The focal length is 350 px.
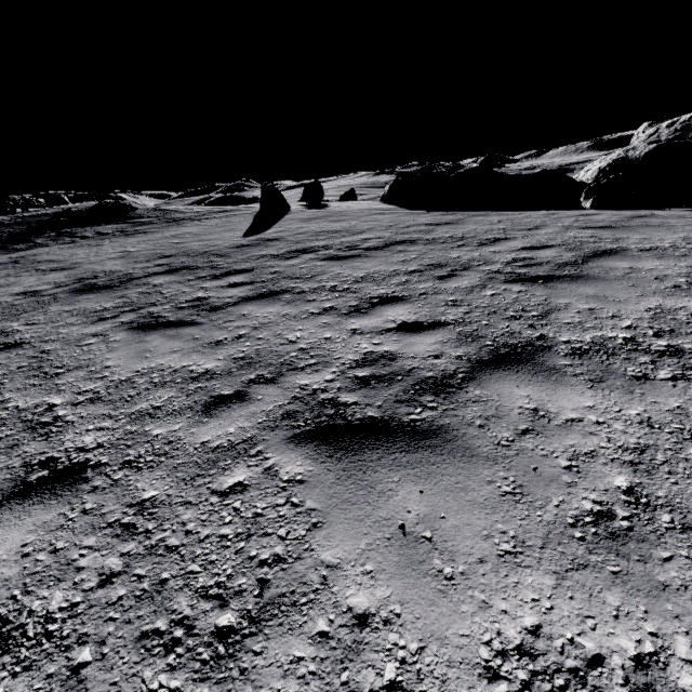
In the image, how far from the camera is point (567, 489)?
2.00 meters

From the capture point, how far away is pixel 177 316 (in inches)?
220

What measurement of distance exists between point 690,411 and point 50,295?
10810 mm

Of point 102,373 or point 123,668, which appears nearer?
point 123,668

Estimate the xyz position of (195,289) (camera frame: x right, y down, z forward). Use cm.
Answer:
(-302, -113, 692)

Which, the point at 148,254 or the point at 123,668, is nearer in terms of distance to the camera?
the point at 123,668

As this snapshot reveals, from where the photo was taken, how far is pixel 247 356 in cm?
402

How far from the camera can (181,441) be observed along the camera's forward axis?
110 inches

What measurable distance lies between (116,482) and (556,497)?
2888 mm

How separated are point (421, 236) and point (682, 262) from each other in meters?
5.13

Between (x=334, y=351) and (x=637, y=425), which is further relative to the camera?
(x=334, y=351)

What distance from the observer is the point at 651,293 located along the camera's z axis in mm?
4266

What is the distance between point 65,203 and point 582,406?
6924 centimetres

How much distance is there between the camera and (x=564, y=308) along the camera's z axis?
13.7 feet

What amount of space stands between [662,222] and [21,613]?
1130cm

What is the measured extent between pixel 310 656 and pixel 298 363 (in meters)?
2.55

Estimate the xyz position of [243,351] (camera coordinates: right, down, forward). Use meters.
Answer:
(-1.22, 0.07, 4.14)

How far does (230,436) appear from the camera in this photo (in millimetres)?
2787

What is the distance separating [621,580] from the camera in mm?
1561

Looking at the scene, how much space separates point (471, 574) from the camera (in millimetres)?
1655

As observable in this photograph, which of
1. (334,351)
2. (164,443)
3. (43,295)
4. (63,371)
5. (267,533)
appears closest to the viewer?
(267,533)

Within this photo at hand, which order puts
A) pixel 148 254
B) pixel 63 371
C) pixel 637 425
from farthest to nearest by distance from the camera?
1. pixel 148 254
2. pixel 63 371
3. pixel 637 425

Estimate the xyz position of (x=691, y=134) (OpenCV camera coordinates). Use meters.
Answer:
(15.63, -9.56, 15.66)
